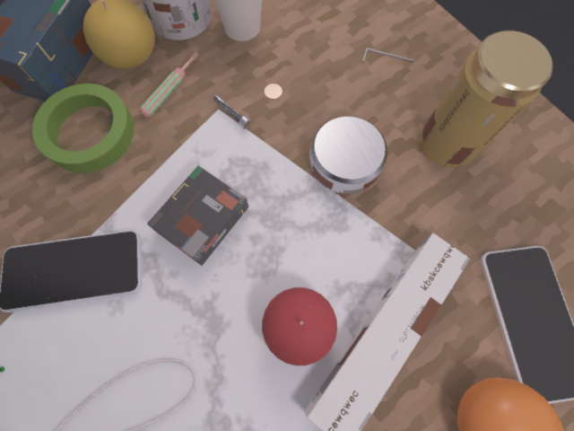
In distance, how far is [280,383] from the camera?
0.37m

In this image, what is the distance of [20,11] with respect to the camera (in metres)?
0.42

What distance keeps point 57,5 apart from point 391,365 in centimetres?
52.1

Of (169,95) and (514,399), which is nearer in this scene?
(514,399)

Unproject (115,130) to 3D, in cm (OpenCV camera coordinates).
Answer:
(-19.6, -9.7, 43.0)

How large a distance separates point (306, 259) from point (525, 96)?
250mm

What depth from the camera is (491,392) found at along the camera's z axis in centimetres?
31.6

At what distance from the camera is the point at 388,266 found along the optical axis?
405 millimetres

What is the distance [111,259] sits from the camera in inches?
15.59

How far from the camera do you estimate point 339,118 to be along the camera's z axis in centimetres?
42.3

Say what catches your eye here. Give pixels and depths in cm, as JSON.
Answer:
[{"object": "can", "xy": [347, 153], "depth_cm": 40.9}, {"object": "box", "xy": [199, 215], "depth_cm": 39.2}, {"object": "phone", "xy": [533, 320], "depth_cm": 38.1}]

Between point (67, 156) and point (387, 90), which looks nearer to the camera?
point (67, 156)

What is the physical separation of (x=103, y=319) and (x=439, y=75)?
1.614 feet

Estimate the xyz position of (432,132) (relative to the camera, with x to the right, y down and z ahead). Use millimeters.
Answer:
(160, -91, 414)

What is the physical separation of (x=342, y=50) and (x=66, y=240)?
0.41 m

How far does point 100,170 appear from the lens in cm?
44.0

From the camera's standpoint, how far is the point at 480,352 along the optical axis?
0.38 m

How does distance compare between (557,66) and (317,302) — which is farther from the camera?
(557,66)
